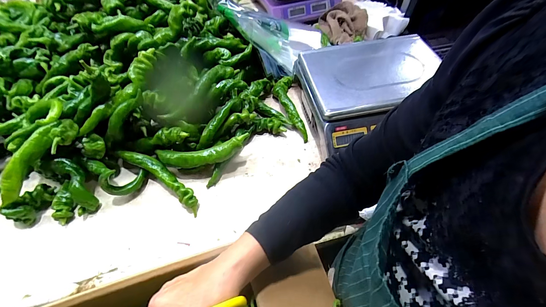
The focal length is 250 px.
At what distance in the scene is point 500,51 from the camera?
0.183 meters

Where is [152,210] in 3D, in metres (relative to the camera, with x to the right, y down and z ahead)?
(-0.251, 0.118, 0.525)

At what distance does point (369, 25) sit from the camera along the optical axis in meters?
0.798

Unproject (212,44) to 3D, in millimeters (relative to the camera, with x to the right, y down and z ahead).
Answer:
(-149, -267, 619)

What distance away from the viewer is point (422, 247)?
23.6 cm

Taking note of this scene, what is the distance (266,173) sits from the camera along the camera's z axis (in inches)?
22.45

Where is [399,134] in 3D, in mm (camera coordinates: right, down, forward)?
(136, -21, 273)

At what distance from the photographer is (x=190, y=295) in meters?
0.246

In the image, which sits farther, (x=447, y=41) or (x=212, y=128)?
(x=447, y=41)

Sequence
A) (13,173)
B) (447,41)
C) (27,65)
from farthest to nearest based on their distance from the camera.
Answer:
(447,41) > (27,65) > (13,173)

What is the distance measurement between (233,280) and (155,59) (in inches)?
18.56

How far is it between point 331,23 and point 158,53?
55.7 cm

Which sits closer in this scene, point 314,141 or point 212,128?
point 212,128

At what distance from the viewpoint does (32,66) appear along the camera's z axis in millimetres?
602

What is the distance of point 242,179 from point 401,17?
0.754 metres

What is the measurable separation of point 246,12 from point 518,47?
0.641 metres

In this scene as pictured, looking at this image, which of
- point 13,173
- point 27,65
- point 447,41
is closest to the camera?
point 13,173

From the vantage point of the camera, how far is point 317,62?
2.000ft

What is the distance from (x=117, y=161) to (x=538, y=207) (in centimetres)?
66.8

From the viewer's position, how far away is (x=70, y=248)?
0.481 metres

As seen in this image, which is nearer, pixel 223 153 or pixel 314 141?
pixel 223 153

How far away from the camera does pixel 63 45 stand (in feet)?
1.971

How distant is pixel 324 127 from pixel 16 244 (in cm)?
64.4
